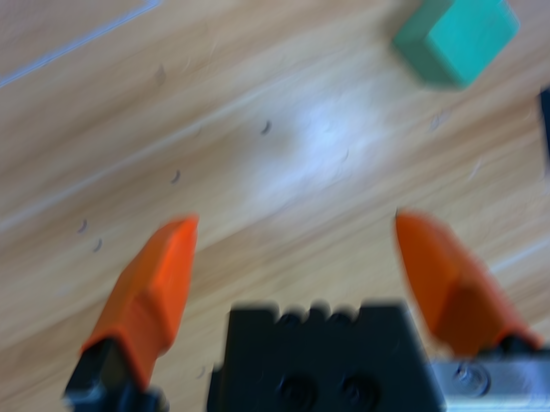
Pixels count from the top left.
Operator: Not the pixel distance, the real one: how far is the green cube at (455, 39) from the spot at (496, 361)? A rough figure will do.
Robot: 17 centimeters.
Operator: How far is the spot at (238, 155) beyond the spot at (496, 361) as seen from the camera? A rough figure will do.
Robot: 15 centimeters.
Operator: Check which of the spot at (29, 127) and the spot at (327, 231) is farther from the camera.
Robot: The spot at (327, 231).
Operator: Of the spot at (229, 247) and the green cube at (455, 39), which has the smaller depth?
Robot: The green cube at (455, 39).
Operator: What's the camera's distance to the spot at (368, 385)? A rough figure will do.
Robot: 6 centimeters.
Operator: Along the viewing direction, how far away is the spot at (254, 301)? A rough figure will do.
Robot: 26 centimeters.
